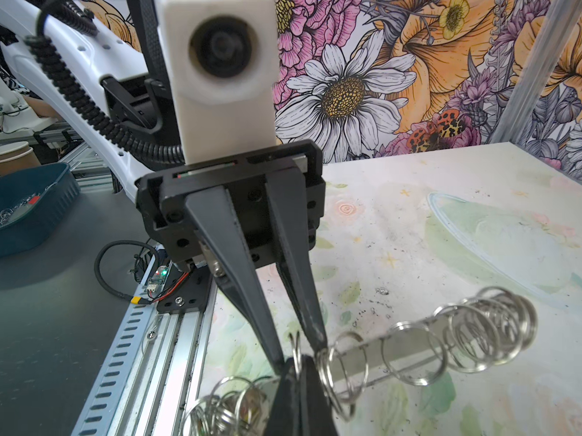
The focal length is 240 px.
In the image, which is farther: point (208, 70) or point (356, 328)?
point (356, 328)

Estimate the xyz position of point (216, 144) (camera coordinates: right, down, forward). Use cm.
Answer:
(-3.8, -3.5, 13.0)

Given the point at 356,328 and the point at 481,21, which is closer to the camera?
the point at 356,328

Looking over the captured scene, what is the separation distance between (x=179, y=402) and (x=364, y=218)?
1.233 feet

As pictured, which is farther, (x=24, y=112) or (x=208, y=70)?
(x=24, y=112)

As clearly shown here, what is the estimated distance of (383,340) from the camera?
0.310ft

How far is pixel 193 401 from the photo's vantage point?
0.884 feet

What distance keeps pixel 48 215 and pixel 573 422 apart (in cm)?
83.3

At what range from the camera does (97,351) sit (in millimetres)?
324

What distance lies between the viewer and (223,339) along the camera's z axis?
0.316 metres

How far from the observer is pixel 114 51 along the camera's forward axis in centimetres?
24.0

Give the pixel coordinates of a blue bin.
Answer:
(14,211)

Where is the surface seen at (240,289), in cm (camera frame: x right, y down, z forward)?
(-2.1, 2.8, 10.1)

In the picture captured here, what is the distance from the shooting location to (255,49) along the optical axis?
8.8cm

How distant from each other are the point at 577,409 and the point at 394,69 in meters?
0.598

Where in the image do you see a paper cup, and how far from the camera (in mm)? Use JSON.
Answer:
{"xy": [9, 152], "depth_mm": 594}

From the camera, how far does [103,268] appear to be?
0.432 metres

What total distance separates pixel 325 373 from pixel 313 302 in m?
0.025

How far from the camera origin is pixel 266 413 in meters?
0.135

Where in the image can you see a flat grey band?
(403, 347)
